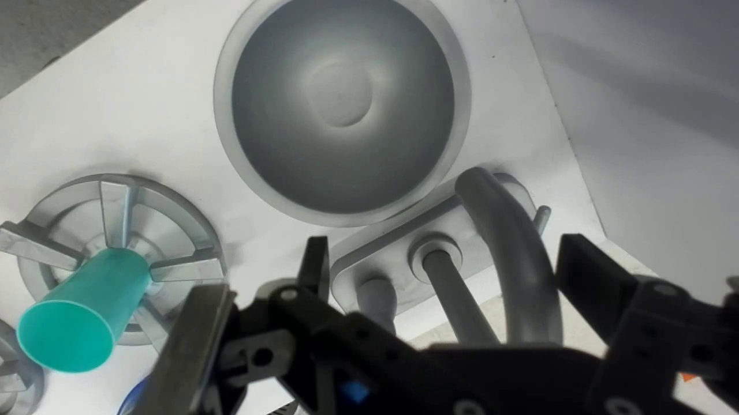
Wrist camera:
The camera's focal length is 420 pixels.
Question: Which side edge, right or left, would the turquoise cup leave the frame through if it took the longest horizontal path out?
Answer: right

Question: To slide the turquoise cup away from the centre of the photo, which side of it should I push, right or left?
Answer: right

